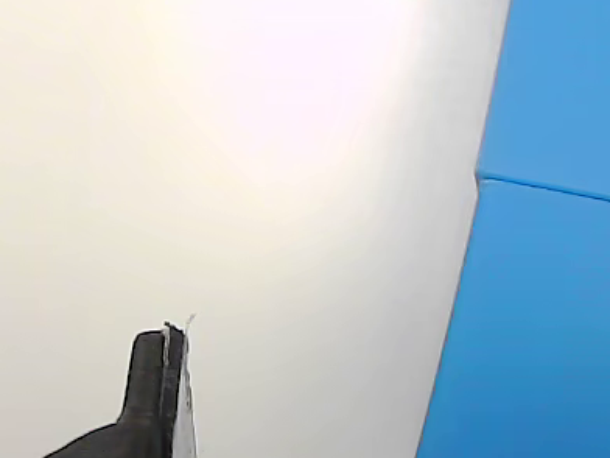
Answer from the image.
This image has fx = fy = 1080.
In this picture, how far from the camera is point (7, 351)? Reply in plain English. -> 24.1cm or so.
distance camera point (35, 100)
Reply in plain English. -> Somewhere near 25.4cm.
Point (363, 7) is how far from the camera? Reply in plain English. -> The depth is 24.6cm.
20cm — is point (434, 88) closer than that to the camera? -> Nope.
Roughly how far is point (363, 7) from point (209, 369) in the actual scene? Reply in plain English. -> approx 9.0cm
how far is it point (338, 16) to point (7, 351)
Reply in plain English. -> Around 11.0cm.
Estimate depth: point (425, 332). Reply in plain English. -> 22.7cm from the camera.
